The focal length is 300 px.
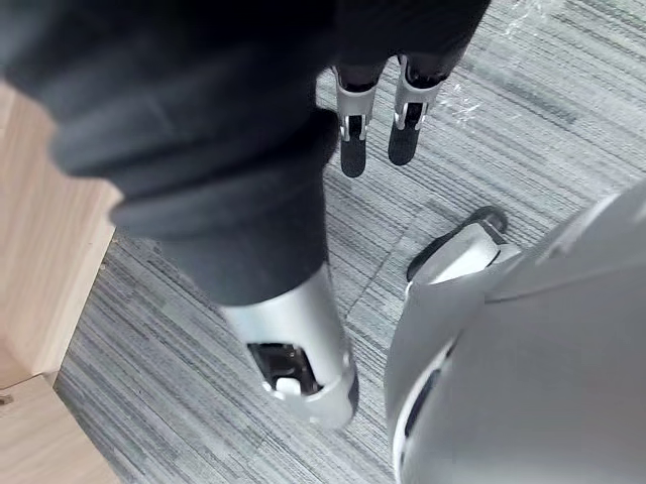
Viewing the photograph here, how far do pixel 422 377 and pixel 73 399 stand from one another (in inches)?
42.17

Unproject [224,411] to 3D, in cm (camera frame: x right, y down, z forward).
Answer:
(-21.1, 37.3, 72.0)

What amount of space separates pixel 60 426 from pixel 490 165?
3.665 feet

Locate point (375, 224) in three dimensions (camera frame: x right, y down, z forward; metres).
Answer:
(0.112, -0.054, 0.552)

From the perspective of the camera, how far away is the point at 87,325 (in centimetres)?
84.5

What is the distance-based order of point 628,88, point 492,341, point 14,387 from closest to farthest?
point 492,341
point 628,88
point 14,387

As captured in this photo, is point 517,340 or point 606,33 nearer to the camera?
point 517,340

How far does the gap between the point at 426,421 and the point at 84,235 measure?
2.738ft

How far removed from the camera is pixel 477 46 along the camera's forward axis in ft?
1.53

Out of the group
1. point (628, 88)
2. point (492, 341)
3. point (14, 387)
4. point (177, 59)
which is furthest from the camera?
point (14, 387)

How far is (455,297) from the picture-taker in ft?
0.51

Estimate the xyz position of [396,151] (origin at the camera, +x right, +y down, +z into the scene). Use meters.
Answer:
(0.052, -0.064, 0.192)

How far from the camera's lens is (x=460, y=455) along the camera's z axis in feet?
0.30

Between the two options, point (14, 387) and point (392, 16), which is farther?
point (14, 387)

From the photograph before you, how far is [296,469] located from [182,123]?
802 millimetres

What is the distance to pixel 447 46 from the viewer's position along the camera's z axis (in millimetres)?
67

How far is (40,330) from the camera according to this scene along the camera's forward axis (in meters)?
0.80

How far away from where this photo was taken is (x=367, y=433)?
0.60 meters

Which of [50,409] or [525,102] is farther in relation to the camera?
[50,409]

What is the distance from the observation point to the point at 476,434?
3.50 inches

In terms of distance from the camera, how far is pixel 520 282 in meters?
0.11

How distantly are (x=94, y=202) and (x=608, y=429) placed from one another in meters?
0.85

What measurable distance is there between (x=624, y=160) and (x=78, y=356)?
50.25 inches
